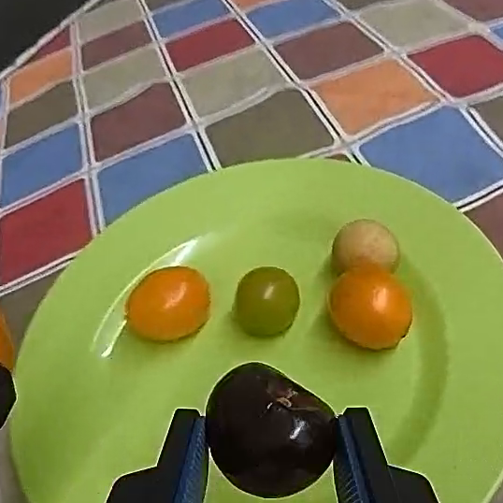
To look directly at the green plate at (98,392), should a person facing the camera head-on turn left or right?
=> right
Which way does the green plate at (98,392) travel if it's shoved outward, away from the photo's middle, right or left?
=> left
